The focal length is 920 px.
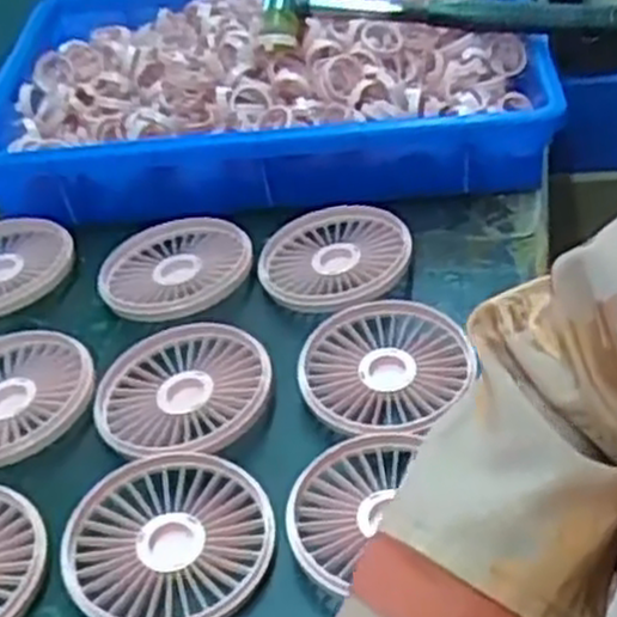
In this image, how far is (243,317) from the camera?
506 mm

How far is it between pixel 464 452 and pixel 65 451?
0.234 m

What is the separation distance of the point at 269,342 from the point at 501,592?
0.235 meters

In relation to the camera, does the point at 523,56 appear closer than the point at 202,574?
No

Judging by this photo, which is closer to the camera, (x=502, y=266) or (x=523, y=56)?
(x=502, y=266)

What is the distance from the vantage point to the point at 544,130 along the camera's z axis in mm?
548

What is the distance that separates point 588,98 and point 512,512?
0.764 meters

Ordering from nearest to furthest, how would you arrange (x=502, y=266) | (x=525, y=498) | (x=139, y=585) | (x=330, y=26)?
1. (x=525, y=498)
2. (x=139, y=585)
3. (x=502, y=266)
4. (x=330, y=26)

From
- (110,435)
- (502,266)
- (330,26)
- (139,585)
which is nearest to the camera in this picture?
(139,585)

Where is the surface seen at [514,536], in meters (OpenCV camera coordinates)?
(0.064, 0.070, 0.277)

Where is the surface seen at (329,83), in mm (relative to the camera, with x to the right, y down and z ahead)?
(14, -138, 575)

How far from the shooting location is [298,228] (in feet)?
1.828

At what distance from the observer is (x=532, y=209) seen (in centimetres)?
56.4

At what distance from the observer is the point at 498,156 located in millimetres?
549

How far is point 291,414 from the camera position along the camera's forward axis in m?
0.451

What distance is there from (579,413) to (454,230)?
27.4cm

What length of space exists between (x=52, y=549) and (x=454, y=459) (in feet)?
0.667

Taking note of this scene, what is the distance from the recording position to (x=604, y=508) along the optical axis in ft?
0.939

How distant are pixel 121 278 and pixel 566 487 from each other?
0.332m

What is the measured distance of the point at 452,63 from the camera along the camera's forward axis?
58.9 cm

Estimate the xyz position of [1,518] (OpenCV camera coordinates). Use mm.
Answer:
(-137, 95, 426)

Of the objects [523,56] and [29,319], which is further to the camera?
[523,56]

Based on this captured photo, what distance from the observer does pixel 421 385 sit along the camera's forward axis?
1.499ft
